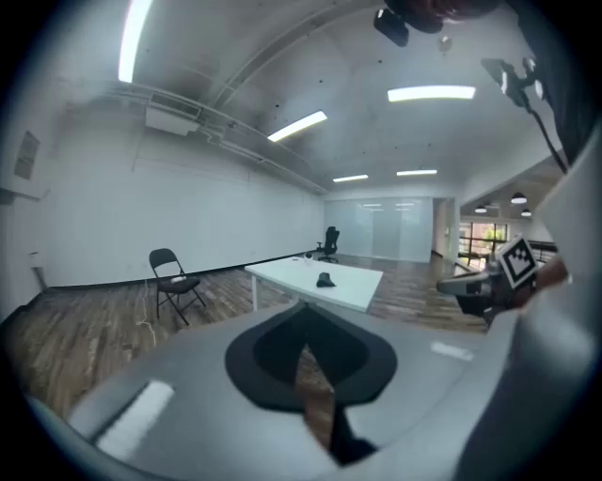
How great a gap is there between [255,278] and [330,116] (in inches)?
135.30

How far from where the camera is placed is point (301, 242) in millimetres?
5120

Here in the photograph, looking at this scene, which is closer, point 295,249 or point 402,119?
point 402,119

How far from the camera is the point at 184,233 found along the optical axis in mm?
2196

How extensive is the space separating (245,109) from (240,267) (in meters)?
3.50

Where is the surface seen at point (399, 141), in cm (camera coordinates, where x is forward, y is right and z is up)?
(296.9, 259.5, 254.4)

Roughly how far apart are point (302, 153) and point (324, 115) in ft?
8.93

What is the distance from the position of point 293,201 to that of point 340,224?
2.06m

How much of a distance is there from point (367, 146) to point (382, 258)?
11.935 ft

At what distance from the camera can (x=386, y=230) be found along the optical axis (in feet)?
14.79

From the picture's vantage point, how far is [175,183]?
1.92m

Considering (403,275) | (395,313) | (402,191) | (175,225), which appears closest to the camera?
(395,313)

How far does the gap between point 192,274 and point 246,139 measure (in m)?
3.13

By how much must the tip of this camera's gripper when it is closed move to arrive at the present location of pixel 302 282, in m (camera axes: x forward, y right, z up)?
(0.698, -0.006, -0.214)

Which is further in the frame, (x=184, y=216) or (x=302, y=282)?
(x=184, y=216)

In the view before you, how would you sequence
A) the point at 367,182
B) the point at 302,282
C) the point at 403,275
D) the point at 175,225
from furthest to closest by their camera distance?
the point at 367,182
the point at 403,275
the point at 175,225
the point at 302,282

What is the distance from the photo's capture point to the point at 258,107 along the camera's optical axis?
2110 millimetres

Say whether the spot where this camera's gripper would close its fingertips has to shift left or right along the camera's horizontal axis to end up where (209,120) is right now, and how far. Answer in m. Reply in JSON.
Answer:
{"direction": "left", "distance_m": 1.526}

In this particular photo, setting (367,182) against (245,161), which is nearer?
(245,161)

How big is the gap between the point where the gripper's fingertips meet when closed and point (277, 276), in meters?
0.82

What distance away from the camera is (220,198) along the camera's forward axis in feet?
8.82

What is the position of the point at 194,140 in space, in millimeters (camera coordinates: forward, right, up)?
(1999, -2013, 1800)

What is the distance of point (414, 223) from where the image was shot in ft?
13.07

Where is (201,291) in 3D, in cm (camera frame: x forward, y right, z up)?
(187.1, -155.0, -86.0)

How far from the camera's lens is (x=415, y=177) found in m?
3.83

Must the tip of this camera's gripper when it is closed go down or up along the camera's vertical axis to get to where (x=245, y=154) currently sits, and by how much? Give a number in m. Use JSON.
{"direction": "up", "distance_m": 1.744}

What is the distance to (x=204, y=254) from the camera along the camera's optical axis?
8.407 ft
